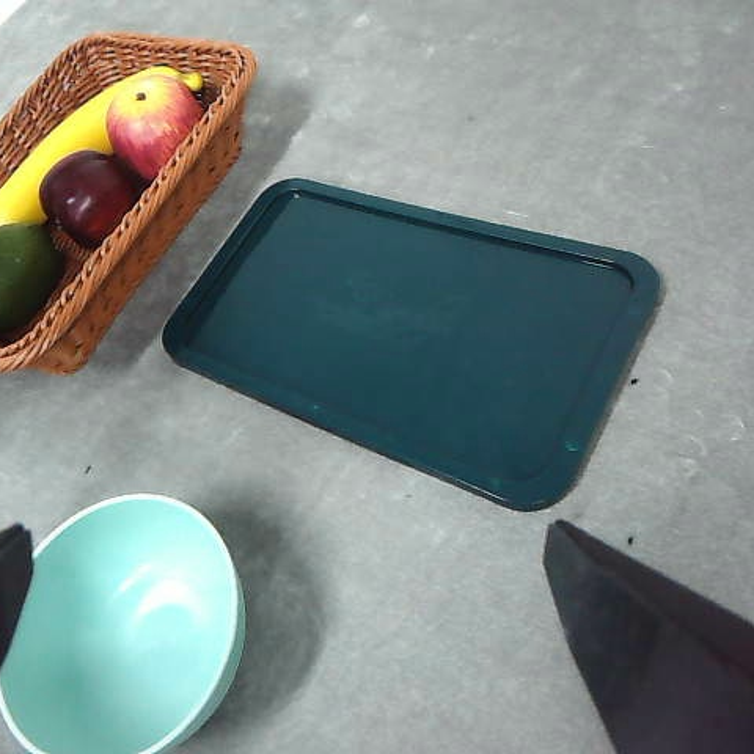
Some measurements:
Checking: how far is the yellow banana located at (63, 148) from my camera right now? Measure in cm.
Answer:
54.1 cm
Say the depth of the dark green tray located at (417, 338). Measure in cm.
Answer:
41.3 cm
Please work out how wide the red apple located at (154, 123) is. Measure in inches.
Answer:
2.3 in
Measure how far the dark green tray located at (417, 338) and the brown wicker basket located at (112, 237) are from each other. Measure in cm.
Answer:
19.9 cm
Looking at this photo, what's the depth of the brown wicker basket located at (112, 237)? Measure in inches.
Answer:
17.5 in
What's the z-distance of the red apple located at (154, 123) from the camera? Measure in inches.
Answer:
19.2 in
